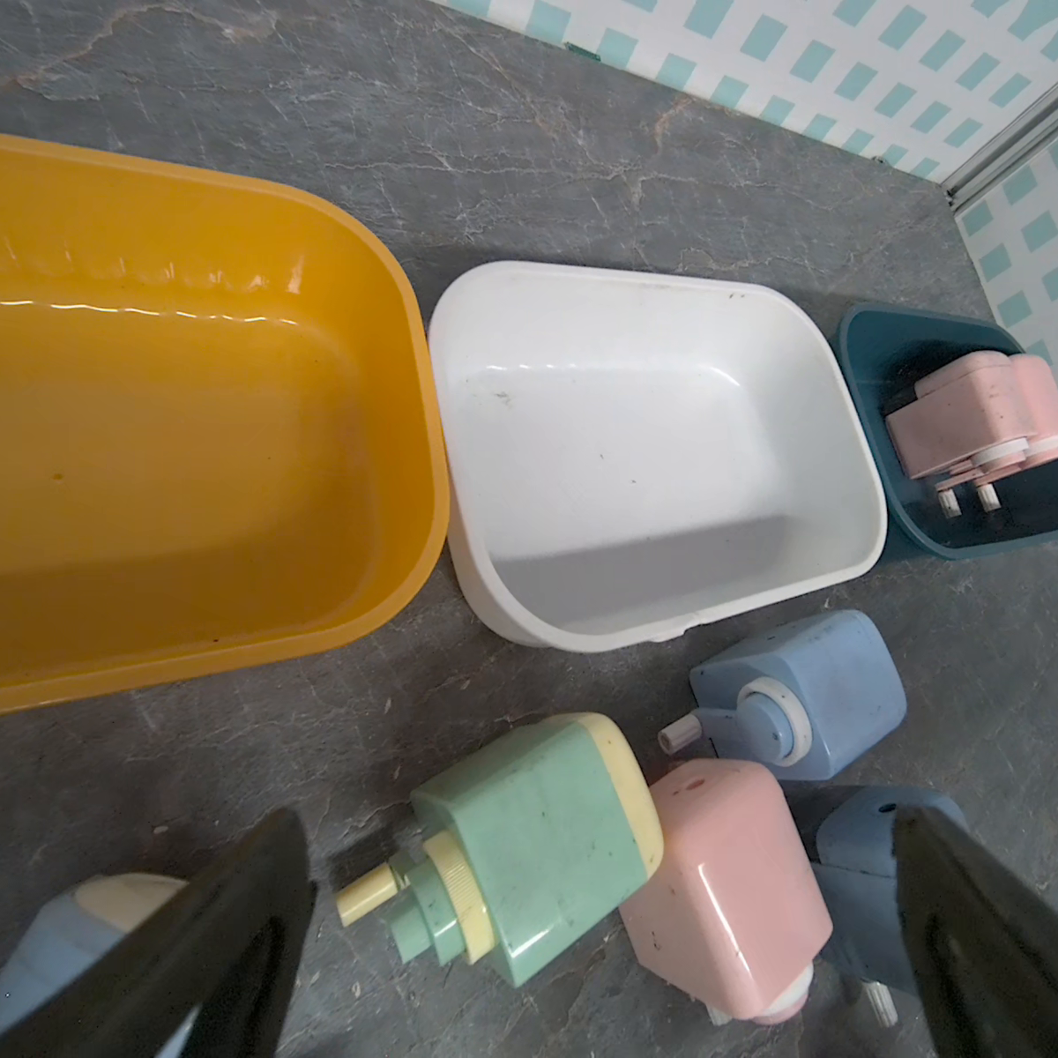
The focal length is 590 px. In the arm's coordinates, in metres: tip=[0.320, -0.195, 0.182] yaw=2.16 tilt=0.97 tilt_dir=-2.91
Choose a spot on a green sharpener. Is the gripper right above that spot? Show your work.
Green sharpener: at (544, 844)
Where the gripper would land: (441, 822)
Error right in the picture ≈ 0.030 m
Error up in the picture ≈ -0.006 m
Picture right, in the arm's axes = (cos(yaw), sin(yaw)) = (cos(2.16), sin(2.16)) = (-0.556, 0.831)
Picture up, in the arm's axes = (-sin(yaw), cos(yaw)) = (-0.831, -0.556)
Move = error right · picture right + error up · picture up = 0.030 · (-0.556, 0.831) + (-0.006) · (-0.831, -0.556) = (-0.012, 0.028) m
Goal = tip + move = (0.320, -0.195) + (-0.012, 0.028) = (0.308, -0.167) m
Distance to move = √((-0.012)² + 0.028²) = 0.030 m
Lined up (within 0.02 m)? 0.030 ≥ 0.02, so no
